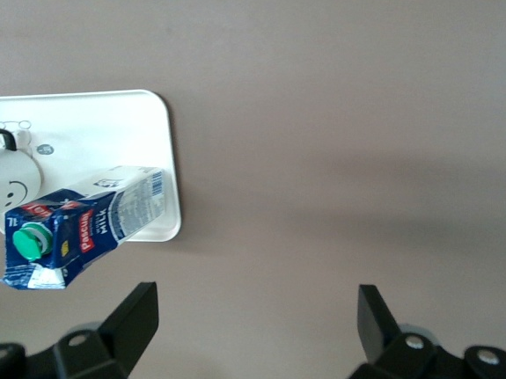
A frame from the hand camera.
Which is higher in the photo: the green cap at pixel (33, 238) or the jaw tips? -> the green cap at pixel (33, 238)
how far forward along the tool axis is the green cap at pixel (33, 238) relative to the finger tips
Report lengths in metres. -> 0.135
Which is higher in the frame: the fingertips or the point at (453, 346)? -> the fingertips
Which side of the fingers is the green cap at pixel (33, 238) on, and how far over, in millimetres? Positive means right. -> -209
